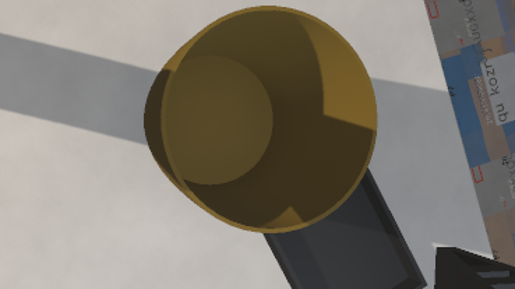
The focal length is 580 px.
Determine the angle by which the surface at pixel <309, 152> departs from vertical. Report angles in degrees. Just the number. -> 3
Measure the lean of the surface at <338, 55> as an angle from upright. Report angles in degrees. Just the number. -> 0
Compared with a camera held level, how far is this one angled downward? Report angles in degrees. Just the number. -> 73
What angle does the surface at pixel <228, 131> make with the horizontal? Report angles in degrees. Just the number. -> 0
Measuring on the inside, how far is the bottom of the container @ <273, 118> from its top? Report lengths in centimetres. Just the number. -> 13.2
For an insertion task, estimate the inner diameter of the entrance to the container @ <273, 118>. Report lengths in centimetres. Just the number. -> 10.2
